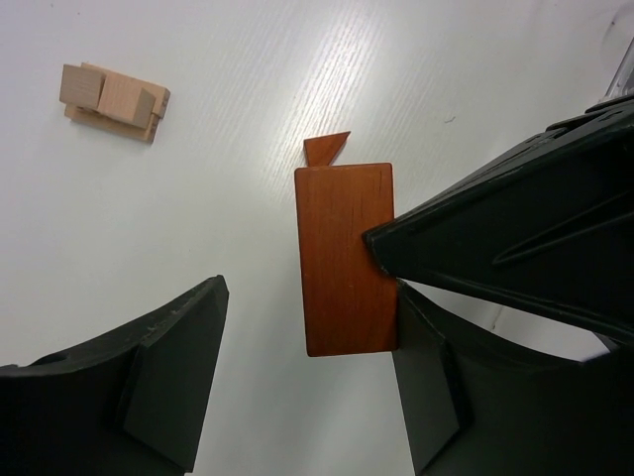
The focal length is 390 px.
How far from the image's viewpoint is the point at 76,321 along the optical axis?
35.8cm

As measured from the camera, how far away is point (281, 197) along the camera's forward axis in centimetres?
36.3

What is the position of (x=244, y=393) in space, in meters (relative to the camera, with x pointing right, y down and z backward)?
(-0.073, 0.148, -0.371)

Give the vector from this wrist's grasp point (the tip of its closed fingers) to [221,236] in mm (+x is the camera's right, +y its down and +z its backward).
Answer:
(-86, -20, -213)

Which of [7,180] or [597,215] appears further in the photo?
[7,180]

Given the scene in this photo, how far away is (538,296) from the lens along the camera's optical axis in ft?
0.360

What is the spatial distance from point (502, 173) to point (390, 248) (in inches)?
1.43

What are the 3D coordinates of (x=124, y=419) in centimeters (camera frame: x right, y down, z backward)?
(-3.8, 3.5, -7.4)

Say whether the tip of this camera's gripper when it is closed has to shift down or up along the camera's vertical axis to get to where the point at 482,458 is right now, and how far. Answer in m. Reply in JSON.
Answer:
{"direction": "down", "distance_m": 0.020}

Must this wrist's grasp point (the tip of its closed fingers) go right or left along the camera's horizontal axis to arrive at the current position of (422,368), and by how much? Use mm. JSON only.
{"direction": "right", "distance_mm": 32}

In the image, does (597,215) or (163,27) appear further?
(163,27)

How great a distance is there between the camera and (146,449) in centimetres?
8.3

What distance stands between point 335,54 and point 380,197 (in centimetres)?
29.0

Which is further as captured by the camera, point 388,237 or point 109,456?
point 388,237

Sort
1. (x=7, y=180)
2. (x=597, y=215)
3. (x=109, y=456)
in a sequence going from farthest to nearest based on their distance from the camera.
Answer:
(x=7, y=180) > (x=597, y=215) > (x=109, y=456)

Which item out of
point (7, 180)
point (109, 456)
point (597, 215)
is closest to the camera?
point (109, 456)

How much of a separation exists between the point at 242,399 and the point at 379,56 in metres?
0.350

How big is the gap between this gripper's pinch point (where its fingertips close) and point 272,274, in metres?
0.221

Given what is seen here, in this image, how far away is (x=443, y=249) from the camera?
0.111m

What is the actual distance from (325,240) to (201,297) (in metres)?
0.042

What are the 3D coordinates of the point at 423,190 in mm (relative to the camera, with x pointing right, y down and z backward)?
(98, -45, -370)

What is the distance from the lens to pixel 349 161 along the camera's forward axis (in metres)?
0.365

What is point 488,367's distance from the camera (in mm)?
61

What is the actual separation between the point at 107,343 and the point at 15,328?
1.193 ft

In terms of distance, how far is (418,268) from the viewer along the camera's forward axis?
0.370 ft

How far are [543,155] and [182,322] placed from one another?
0.346 feet

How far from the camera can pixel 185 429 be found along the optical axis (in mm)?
106
